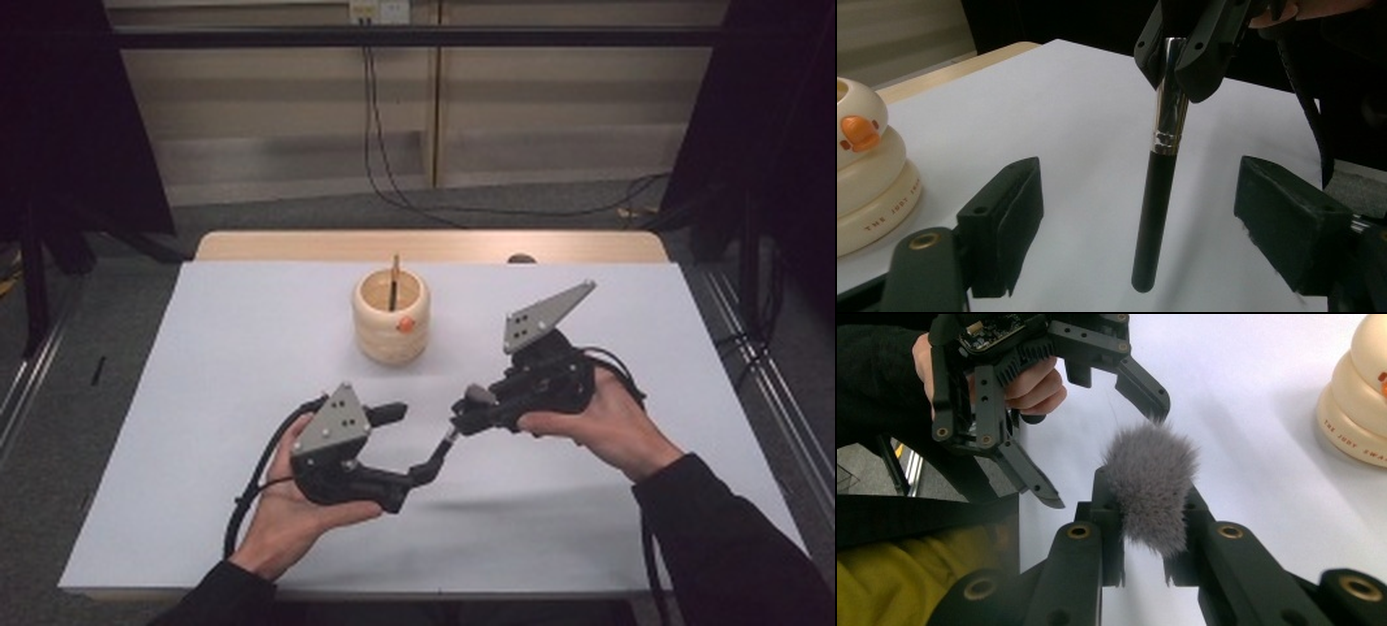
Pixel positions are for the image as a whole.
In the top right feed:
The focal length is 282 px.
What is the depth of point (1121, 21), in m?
1.064
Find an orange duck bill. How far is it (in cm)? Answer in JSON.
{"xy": [858, 130], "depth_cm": 16.9}
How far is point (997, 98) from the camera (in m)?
0.388
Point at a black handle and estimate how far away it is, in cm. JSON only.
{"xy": [1154, 215], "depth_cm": 12.5}
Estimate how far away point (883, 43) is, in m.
1.263
